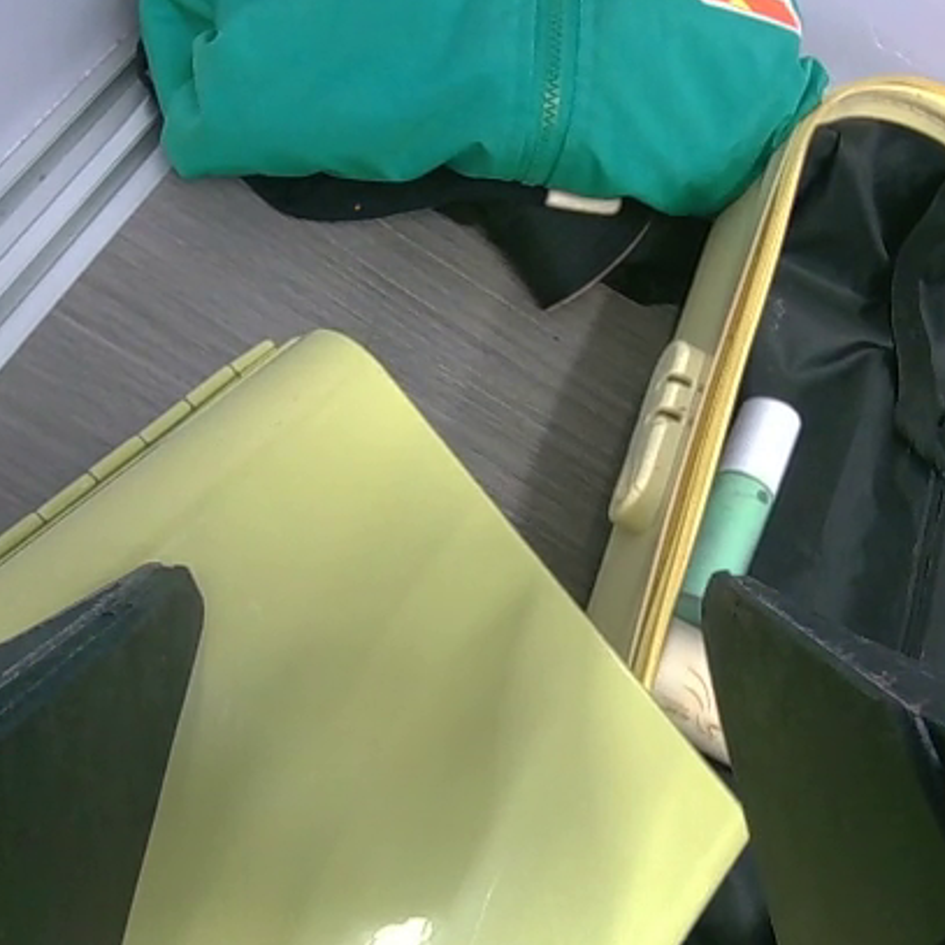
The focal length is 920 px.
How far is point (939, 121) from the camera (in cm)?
40.3
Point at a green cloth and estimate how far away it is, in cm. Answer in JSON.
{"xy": [574, 56], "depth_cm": 35.2}
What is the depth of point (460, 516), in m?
0.173
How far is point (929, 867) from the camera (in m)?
0.080
